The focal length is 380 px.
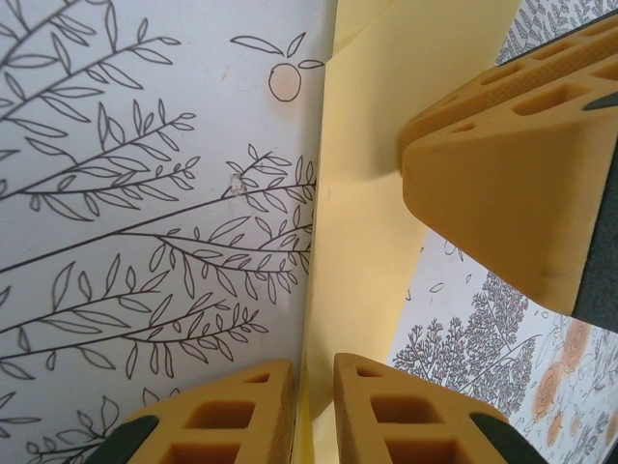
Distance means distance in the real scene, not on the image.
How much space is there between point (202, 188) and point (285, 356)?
46 mm

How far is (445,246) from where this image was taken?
0.418 feet

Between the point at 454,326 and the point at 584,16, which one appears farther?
the point at 584,16

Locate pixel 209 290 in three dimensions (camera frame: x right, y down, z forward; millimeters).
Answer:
(-20, 12, 79)

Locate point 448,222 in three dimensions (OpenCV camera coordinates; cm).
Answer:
(3.0, -0.2, 7.9)

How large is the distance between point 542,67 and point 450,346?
0.096m

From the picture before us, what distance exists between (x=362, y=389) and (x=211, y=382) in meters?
0.030

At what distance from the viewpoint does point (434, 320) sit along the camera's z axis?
13.0cm

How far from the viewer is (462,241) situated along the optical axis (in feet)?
0.255

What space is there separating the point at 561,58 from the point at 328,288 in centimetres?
7.4

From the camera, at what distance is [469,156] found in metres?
0.069

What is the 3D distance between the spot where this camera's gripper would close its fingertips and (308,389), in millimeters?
8

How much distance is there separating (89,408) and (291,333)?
1.74 inches

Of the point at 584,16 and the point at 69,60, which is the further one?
the point at 584,16

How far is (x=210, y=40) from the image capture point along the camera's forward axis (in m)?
0.071

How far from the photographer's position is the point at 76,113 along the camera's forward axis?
0.198 ft

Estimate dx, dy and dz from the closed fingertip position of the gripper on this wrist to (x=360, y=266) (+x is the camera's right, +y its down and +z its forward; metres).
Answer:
(0.013, -0.026, 0.009)

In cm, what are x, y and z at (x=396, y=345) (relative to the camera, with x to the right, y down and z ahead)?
(2.9, 3.6, 11.9)

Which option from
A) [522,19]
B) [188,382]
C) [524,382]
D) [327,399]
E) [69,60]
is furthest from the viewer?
[524,382]

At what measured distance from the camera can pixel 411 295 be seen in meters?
0.120

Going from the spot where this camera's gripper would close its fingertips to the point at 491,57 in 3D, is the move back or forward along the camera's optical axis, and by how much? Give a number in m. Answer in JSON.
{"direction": "forward", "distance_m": 0.027}

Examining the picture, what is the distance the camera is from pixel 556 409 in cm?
22.2

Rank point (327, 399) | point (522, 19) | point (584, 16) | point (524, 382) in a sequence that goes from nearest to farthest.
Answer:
point (327, 399), point (522, 19), point (584, 16), point (524, 382)

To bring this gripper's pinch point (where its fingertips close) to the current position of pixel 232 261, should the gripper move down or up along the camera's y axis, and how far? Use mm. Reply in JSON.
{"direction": "up", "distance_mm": 29}

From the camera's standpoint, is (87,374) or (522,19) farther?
(522,19)

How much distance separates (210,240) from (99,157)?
25 millimetres

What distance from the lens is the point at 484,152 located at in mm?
67
